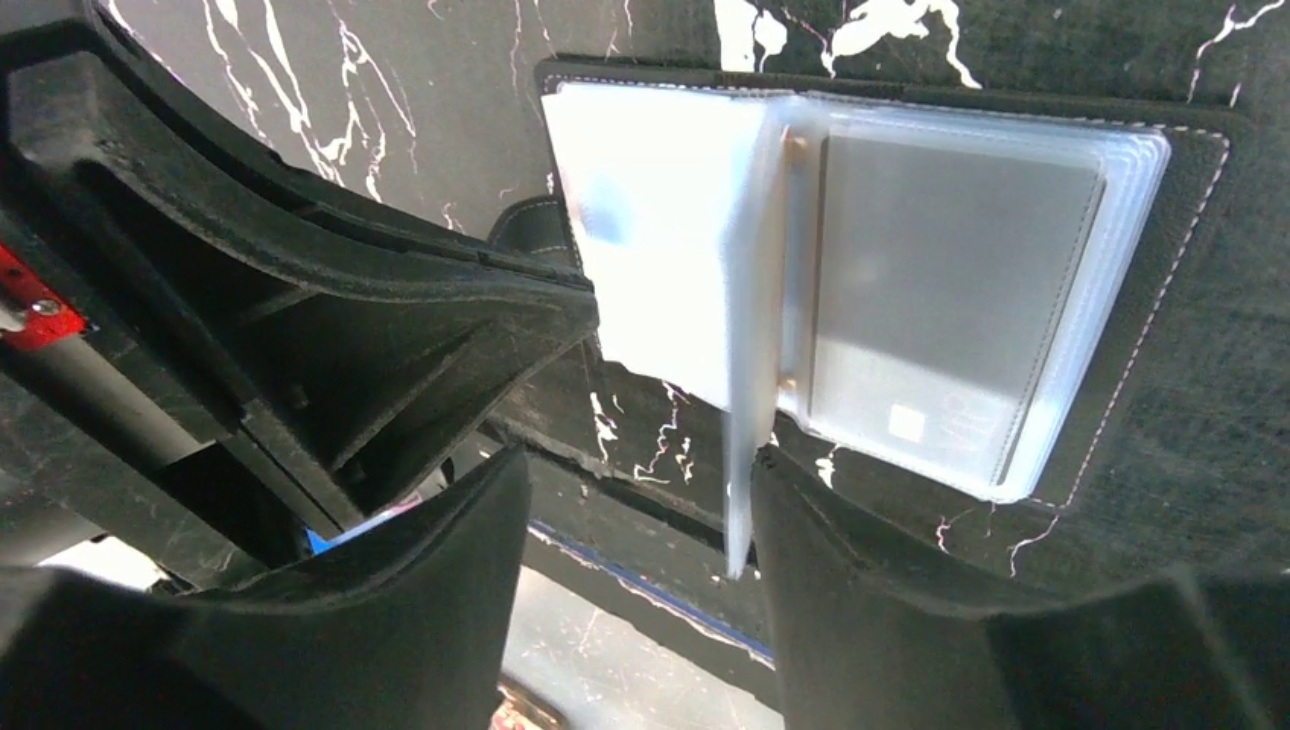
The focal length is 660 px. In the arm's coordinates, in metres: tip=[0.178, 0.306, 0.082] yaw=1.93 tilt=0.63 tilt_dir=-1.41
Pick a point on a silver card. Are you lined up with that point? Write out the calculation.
Silver card: at (951, 276)
Spot straight below the gripper: (728, 356)
Gap right in the picture ≈ 0.043 m
Gap up in the picture ≈ 0.034 m
Picture right, in the arm's axes = (cos(yaw), sin(yaw)) = (cos(1.93), sin(1.93)) = (-0.352, 0.936)
Picture up, in the arm's axes = (-sin(yaw), cos(yaw)) = (-0.936, -0.352)
Move = gap right × picture right + gap up × picture up = 0.043 × (-0.352, 0.936) + 0.034 × (-0.936, -0.352) = (-0.047, 0.028) m
New position = tip + move = (0.178, 0.306) + (-0.047, 0.028) = (0.131, 0.334) m
Distance to move = √((-0.047)² + 0.028²) = 0.055 m
Lined up (within 0.02 m)? 0.055 ≥ 0.02, so no
